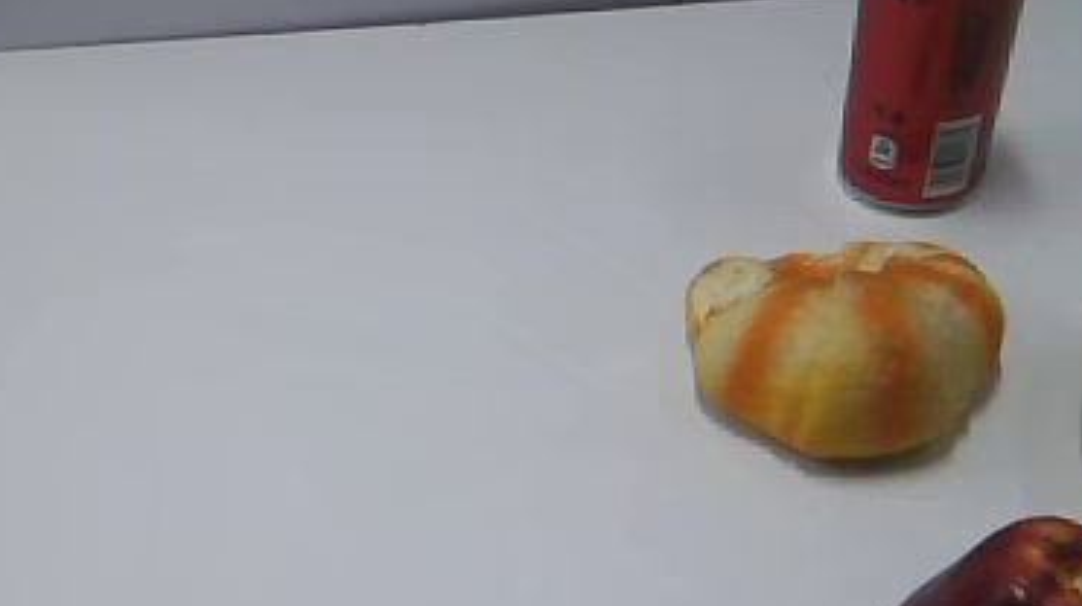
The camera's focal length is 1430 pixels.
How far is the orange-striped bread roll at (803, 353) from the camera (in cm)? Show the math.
True size ≈ 9.5 cm
Edge pixels: (694, 360), (1000, 341)
Size in the image = √((1000 − 694)² + (360 − 341)²) = 307 px
Depth = focal length × true size / size in the image = 1430 × 9.5 / 307 = 44.3 cm
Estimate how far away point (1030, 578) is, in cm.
33.2
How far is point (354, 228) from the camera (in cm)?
56.2
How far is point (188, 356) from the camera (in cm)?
51.4
